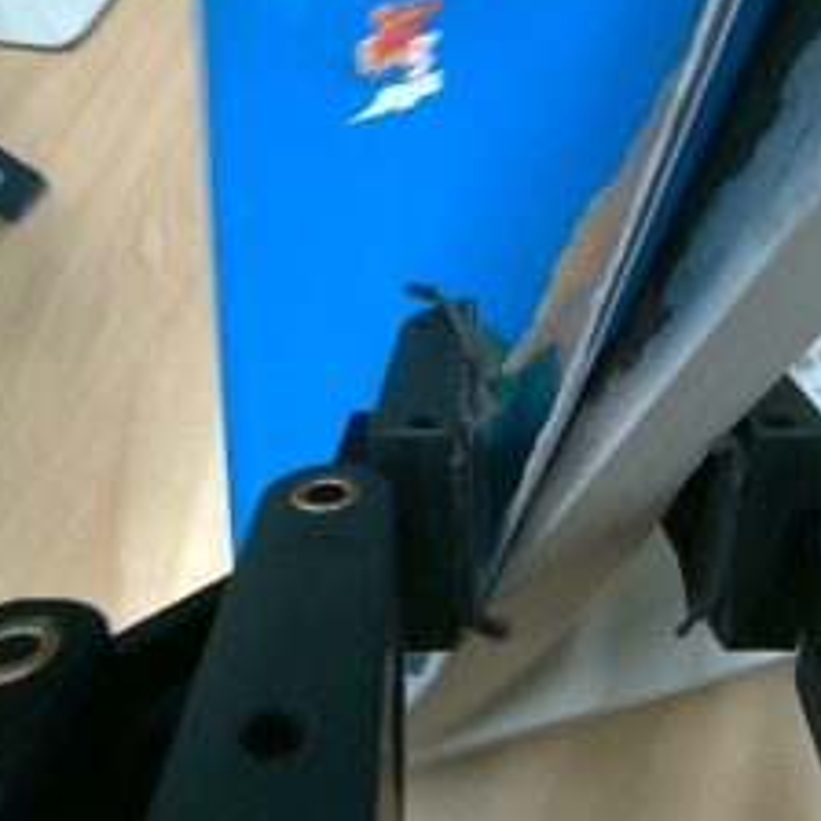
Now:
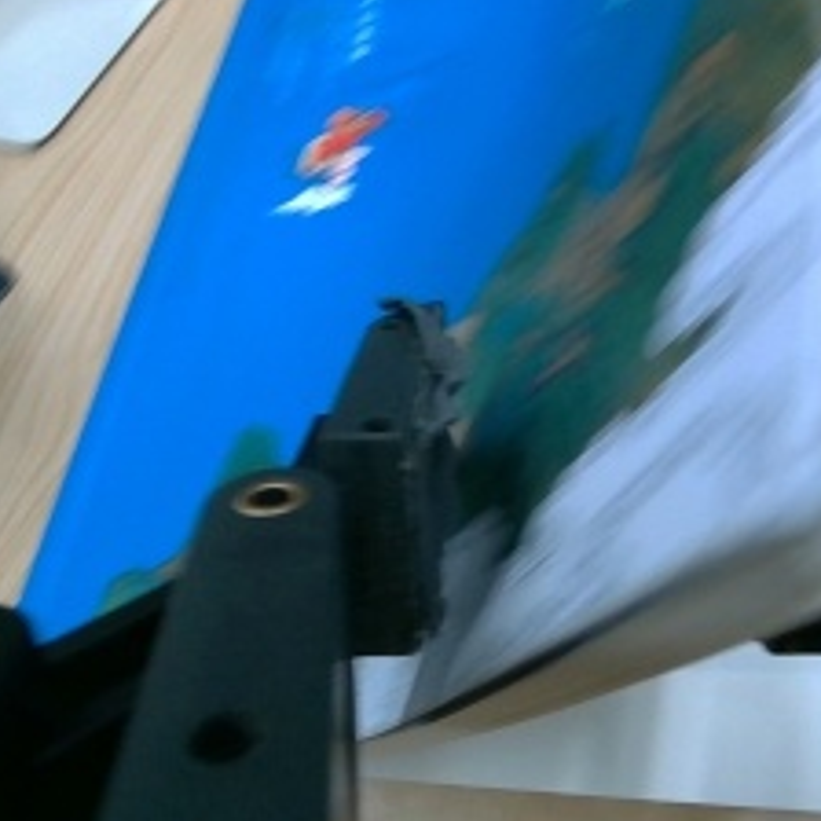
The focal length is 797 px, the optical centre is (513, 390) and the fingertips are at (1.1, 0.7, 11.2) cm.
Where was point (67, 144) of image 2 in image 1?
[101, 45]
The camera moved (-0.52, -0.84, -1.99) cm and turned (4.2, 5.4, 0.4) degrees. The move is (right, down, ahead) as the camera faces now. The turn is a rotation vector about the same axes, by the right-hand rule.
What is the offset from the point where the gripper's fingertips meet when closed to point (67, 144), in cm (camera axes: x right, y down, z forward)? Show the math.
Same point in image 1: (101, 45)
Lens distortion: small
Corrected for the turn = (101, 45) rotated by (-4.2, -5.4, -0.4) degrees = (12, 99)
Parallax in x = 12 − 67 = -55 px
Pixels from centre = 12 − 513 = -501 px
Depth = (focal length × move right − pixels from centre × move ahead) ÷ parallax = (797 × (-0.52) − (-501) × (-1.99)) ÷ (-55) = (-414.44 − 996.99) ÷ (-55) = -1411.43 ÷ (-55) = 25.7 cm
Right of the camera ≈ -14.6 cm
Down from the camera ≈ -8.0 cm
Offset = (right, down, depth) − fingertips = (-14.6, -8.0, 25.7) − (1.1, 0.7, 11.2) = (-15.7, -8.7, 14.5) cm
Would the fingertips close on that exact spot? no
